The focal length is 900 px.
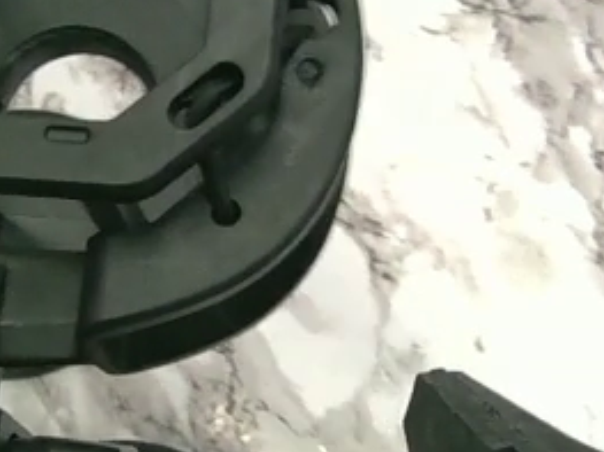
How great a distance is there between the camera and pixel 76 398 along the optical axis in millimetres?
310

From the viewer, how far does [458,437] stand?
0.125 meters

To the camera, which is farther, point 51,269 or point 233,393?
point 233,393

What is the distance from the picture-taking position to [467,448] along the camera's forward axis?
0.399ft

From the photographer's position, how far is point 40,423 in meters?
0.304

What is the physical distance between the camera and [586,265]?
34.6cm

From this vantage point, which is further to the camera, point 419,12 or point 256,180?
point 419,12

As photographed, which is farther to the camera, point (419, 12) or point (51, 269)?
point (419, 12)

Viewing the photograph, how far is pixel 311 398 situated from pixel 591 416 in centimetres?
9.6

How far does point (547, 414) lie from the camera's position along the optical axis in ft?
1.040

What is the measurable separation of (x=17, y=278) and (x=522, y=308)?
0.240 meters

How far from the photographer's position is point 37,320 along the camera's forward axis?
12.8 centimetres

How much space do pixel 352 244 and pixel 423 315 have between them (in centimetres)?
3.8

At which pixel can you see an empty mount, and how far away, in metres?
(155, 294), 0.125 metres

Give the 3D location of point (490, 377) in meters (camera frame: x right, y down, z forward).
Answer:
(0.065, 0.053, 0.322)

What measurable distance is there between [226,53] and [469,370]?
0.223 m

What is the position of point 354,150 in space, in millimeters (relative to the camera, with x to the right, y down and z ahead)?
(20, -30, 367)

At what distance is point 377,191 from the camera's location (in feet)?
1.174
